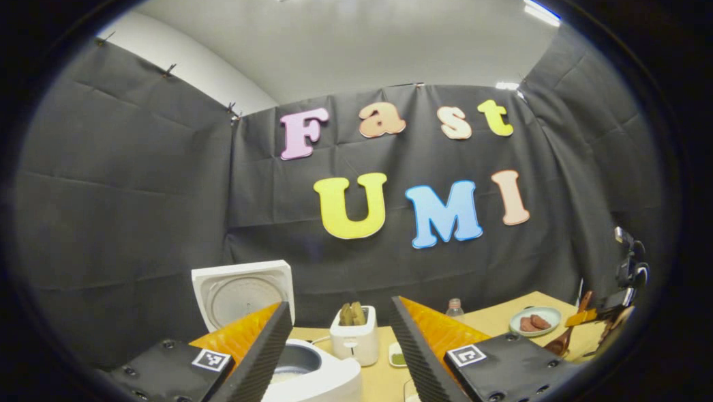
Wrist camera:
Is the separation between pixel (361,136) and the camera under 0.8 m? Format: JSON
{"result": false}
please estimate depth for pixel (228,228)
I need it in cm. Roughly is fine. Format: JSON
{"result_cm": 107}
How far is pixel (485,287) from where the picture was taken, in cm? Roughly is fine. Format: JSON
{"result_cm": 80}
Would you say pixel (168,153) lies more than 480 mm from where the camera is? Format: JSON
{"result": true}
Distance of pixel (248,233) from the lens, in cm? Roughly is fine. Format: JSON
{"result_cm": 103}
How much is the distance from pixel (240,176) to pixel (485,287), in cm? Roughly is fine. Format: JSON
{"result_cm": 147}
